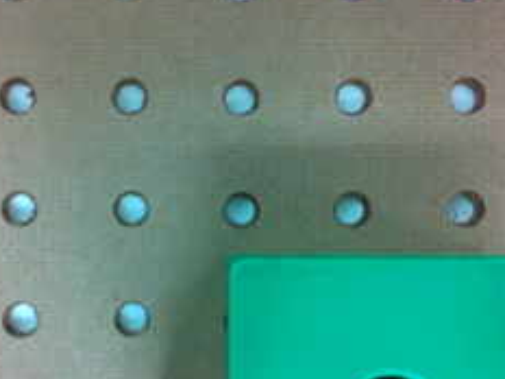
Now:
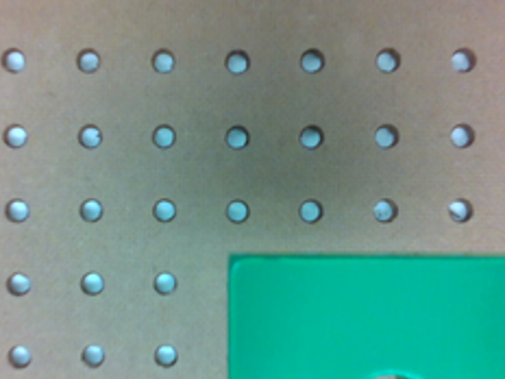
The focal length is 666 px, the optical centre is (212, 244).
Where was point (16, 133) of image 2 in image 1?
out of view
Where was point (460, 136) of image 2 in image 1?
out of view
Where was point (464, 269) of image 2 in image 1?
moved
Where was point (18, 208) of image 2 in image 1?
out of view
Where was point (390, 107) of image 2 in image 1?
[474, 51]
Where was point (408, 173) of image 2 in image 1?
[500, 150]
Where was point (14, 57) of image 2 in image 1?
out of view
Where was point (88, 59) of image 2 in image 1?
out of view
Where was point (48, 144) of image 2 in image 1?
out of view
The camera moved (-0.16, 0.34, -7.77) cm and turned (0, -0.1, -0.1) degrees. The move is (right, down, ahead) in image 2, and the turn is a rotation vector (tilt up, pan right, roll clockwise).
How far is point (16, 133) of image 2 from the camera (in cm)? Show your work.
In image 1: out of view, so can't triangulate
Depth ≈ 23.0 cm
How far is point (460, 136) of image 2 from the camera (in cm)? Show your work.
In image 1: out of view, so can't triangulate
Depth ≈ 23.1 cm
